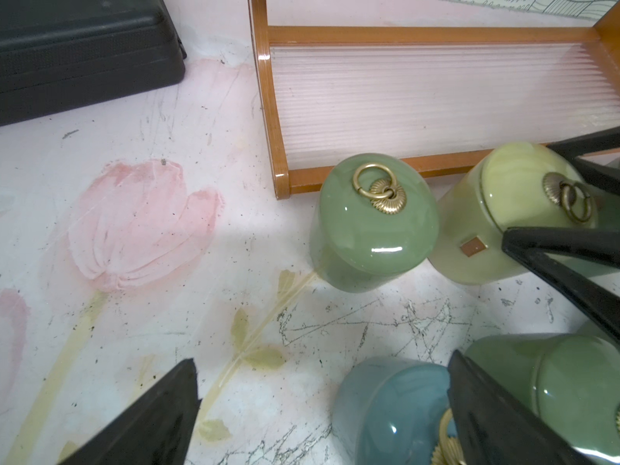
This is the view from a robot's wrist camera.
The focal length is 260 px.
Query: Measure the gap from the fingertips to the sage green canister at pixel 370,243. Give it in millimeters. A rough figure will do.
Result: ~66 millimeters
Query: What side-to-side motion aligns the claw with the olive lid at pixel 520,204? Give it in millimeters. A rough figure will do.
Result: Right by 115 millimeters
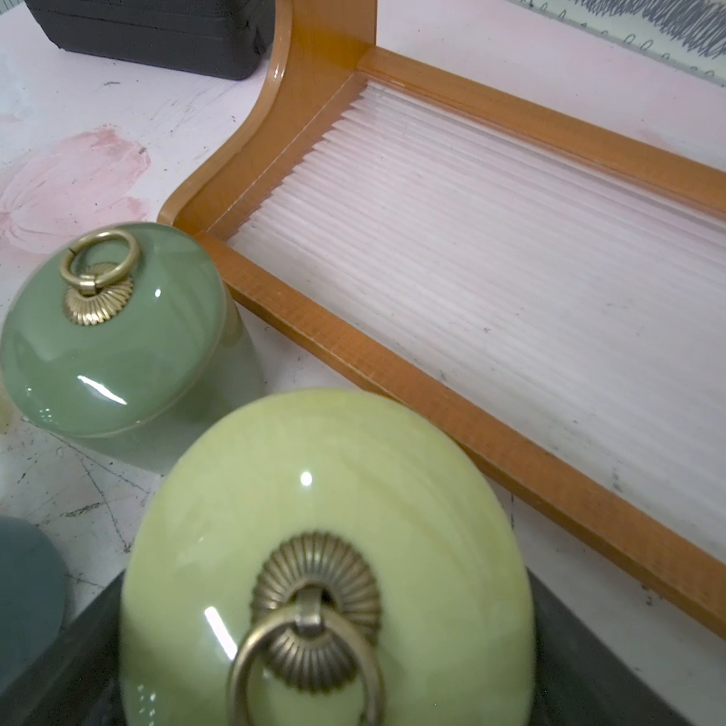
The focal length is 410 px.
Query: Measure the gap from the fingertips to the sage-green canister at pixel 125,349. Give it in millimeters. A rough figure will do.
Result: ~80 millimeters
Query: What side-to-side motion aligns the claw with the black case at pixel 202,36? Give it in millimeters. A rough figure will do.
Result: Left by 80 millimeters
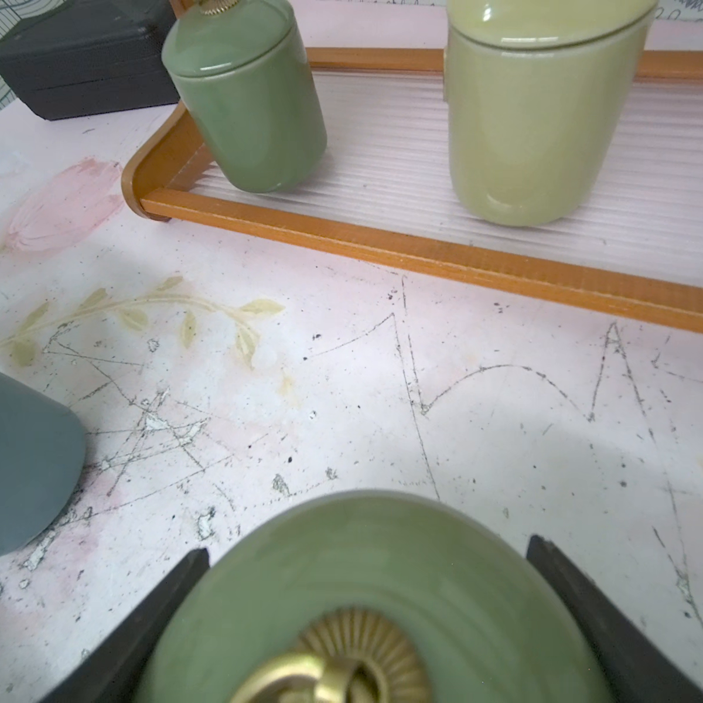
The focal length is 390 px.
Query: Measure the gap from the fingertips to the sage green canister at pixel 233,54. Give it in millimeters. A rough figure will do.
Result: ~219 millimeters
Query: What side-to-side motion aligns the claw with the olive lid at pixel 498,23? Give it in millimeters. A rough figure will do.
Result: Right by 47 millimeters
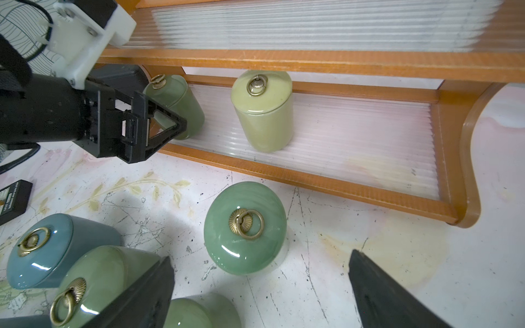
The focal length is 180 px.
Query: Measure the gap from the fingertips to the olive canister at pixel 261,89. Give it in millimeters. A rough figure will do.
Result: ~176 millimeters
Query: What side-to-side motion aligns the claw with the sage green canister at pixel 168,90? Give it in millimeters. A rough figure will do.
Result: Left by 136 millimeters
